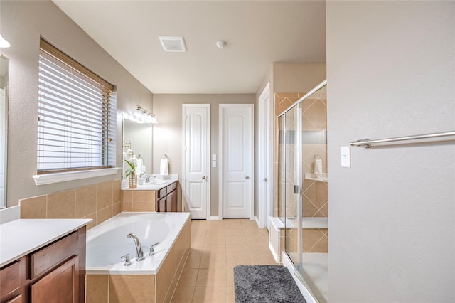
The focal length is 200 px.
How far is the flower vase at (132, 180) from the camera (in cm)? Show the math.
Edges: (132, 172), (133, 188)
Real size ≈ 22.4 cm
Size in the image = sqrt((133 - 132)^2 + (188 - 172)^2) = 16 px
Distance from the camera = focal length * real size / size in the image = 200 * 22.4 / 16 = 280.0 cm
